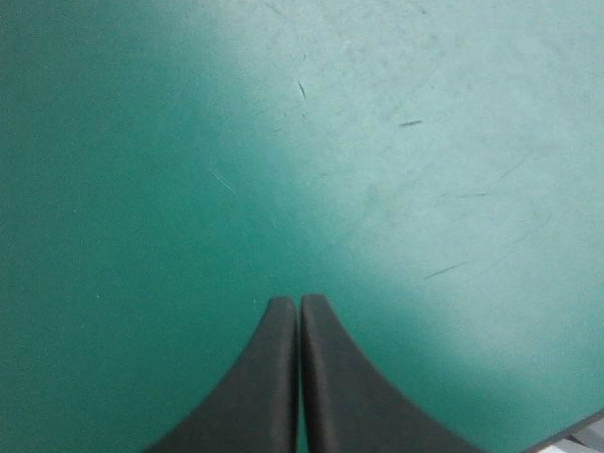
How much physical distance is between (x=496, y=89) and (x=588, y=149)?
0.042 metres

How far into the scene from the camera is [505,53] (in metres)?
0.205

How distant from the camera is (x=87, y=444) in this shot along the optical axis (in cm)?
21.7

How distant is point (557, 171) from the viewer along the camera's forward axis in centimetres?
19.4

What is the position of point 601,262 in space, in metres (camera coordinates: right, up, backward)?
(0.110, -0.013, -0.187)

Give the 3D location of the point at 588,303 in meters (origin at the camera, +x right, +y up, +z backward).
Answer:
(0.104, -0.028, -0.186)

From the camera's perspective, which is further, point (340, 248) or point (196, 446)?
point (340, 248)

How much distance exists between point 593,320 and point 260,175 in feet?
0.458

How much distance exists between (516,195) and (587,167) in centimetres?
2.8

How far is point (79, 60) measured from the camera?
0.805 feet

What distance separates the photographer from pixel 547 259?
0.191 metres

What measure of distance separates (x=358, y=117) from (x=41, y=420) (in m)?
0.192

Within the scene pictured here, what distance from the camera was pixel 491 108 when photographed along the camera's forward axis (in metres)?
0.203

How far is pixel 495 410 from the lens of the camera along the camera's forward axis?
0.615ft

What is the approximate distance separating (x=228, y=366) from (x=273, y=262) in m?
0.047

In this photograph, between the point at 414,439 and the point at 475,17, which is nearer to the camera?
the point at 414,439

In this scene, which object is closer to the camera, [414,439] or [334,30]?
[414,439]

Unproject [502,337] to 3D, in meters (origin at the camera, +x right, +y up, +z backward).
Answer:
(0.075, -0.041, -0.190)

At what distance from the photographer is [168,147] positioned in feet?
0.750

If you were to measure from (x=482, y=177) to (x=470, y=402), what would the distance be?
8.6cm

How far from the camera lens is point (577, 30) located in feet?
0.657
